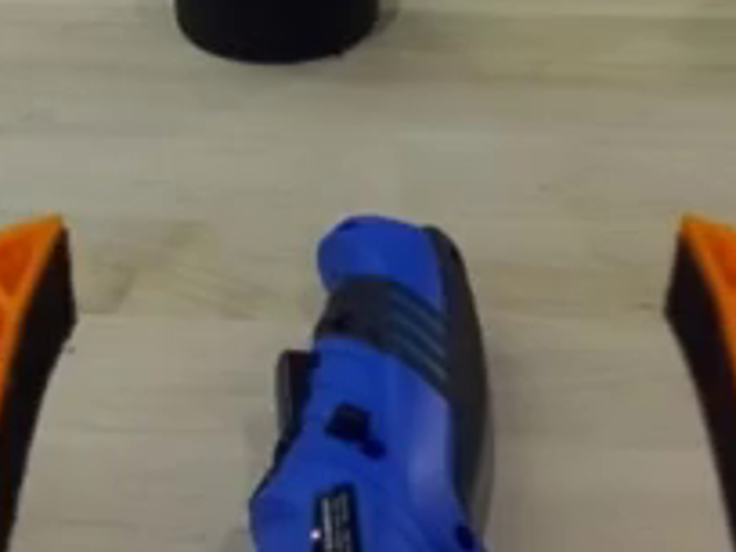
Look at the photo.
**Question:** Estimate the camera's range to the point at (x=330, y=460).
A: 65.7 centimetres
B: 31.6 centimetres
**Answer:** B: 31.6 centimetres

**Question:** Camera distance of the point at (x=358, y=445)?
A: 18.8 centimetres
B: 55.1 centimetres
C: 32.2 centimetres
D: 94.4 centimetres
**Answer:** C: 32.2 centimetres

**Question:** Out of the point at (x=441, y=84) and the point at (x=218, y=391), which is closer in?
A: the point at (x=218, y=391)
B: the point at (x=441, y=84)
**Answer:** A: the point at (x=218, y=391)

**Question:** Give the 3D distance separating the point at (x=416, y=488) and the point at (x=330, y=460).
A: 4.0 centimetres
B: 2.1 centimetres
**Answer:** B: 2.1 centimetres

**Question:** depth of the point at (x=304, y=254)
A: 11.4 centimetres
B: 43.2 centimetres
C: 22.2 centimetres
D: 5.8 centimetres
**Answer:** B: 43.2 centimetres

